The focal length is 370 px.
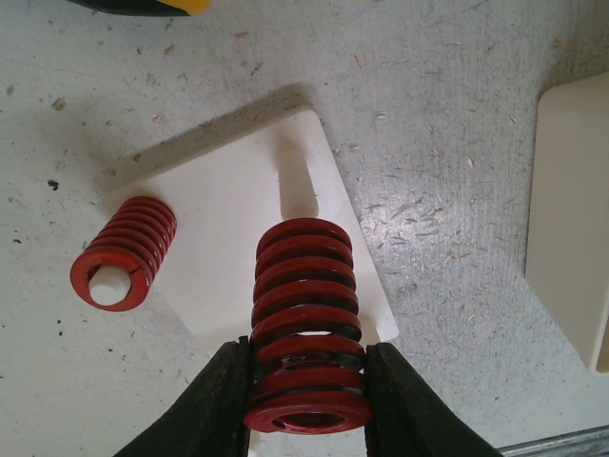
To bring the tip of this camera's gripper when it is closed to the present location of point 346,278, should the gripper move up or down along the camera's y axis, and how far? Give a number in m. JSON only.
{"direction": "up", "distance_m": 0.021}

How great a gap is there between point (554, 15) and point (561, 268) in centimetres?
12.6

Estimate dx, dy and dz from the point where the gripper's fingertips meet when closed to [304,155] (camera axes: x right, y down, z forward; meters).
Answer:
(-0.003, -0.071, 0.086)

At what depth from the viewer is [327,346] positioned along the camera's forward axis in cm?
8.4

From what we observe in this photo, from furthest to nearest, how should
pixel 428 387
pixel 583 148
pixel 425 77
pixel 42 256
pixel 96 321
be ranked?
pixel 96 321 > pixel 42 256 > pixel 425 77 > pixel 583 148 > pixel 428 387

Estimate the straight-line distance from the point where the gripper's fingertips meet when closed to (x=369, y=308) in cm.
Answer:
14.3

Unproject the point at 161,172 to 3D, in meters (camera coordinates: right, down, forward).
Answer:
(-0.072, -0.029, 0.179)

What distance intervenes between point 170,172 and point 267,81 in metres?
0.064

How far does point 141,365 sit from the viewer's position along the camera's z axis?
257 millimetres

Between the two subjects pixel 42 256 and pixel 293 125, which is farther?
pixel 42 256

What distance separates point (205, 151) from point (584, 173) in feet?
0.571

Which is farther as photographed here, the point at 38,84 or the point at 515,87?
the point at 515,87

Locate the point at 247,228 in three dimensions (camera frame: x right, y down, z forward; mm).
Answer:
(-33, -3, 197)

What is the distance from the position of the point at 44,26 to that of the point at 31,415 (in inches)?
10.49

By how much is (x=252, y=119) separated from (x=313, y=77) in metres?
0.036

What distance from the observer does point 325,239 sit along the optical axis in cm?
10.5

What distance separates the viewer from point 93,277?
13.9 cm

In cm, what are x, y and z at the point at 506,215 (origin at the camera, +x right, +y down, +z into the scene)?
(12.0, -1.1, 22.5)

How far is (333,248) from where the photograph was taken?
4.16 inches

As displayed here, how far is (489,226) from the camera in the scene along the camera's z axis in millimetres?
228

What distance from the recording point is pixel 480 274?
24.6 centimetres

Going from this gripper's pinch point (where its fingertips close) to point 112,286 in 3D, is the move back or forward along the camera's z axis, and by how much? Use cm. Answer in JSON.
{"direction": "forward", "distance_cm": 4.4}

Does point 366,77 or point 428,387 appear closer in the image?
point 428,387

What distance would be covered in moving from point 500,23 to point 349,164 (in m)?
0.096

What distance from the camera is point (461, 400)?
1.022ft

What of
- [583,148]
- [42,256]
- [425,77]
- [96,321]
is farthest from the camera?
[96,321]

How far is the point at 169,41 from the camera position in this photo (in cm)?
16.3
